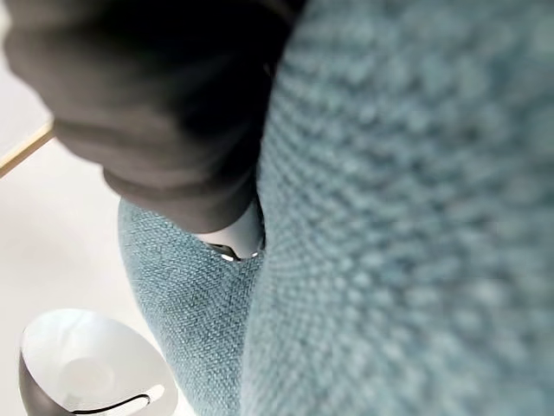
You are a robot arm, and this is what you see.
distance from camera to the surface at (290, 321), in inches?
3.0 in.
The surface at (203, 351) or the surface at (329, 295): which one is nearer the camera?
The surface at (329, 295).
From the surface at (329, 295), how far is the surface at (512, 347), in inches?
1.2 in.
So how far away from us is the surface at (274, 279) in this picture, in inches?
3.4 in.
